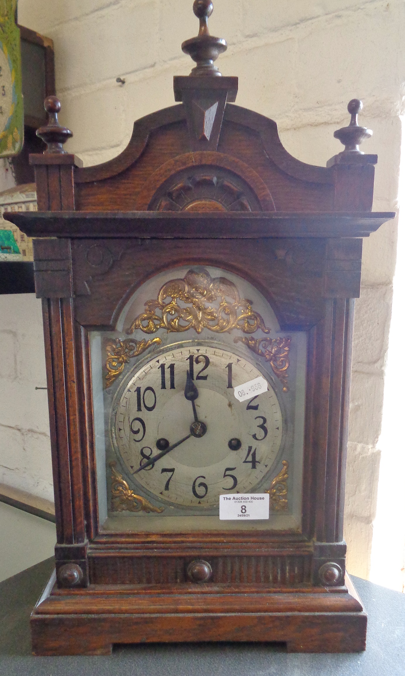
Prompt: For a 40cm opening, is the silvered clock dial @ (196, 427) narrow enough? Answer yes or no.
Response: yes

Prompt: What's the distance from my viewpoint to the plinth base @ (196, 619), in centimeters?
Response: 50

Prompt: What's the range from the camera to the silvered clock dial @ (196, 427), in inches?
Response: 20

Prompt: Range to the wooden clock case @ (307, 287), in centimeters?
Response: 49

